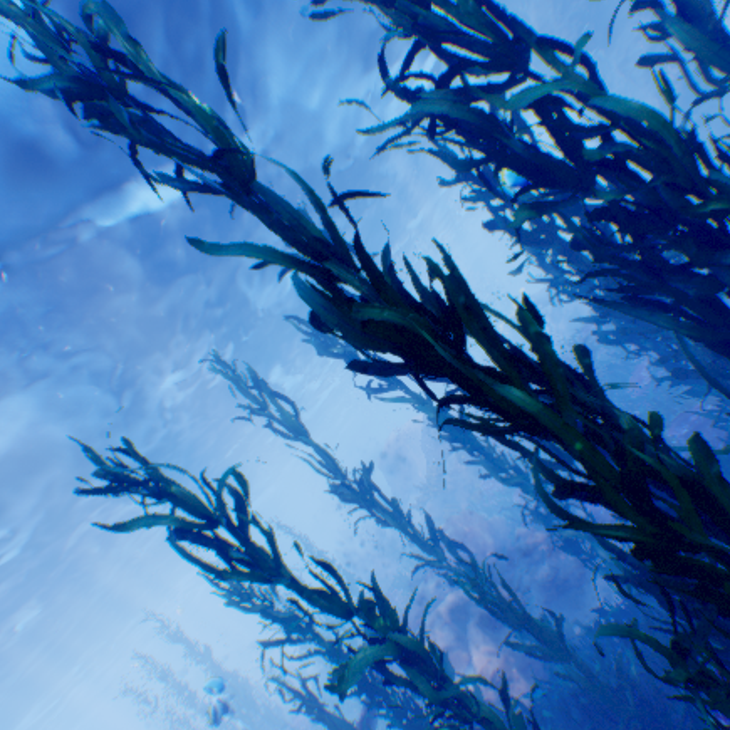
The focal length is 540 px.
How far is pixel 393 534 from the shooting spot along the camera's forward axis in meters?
42.1

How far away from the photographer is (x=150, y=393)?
1891 cm

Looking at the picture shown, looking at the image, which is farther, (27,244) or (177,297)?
(177,297)

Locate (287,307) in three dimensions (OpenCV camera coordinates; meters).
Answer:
(-3.44, -2.55, 24.92)

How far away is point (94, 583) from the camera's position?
91.5 ft

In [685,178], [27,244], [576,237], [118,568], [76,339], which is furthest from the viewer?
[118,568]

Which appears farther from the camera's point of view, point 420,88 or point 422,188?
point 422,188

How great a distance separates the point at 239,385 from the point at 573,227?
7.16 m

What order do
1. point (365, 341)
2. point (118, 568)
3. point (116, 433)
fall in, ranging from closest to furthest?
point (365, 341) → point (116, 433) → point (118, 568)

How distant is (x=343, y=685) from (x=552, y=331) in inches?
1121

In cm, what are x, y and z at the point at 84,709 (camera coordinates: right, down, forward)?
(-2661, 3299, 5162)

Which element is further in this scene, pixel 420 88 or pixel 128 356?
pixel 128 356

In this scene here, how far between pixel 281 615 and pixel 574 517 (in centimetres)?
567

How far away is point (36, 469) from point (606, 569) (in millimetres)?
15339

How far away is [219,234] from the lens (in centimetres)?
1587

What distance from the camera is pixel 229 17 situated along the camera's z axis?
10981mm

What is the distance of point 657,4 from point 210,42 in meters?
9.07

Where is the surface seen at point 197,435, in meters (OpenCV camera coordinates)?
(-7.93, 3.43, 26.08)

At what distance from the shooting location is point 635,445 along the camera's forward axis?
2756 millimetres

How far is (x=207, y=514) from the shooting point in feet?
14.4

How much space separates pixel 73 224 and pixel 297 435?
20.7ft

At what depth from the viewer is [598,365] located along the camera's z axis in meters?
17.6

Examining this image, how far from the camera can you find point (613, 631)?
272 centimetres
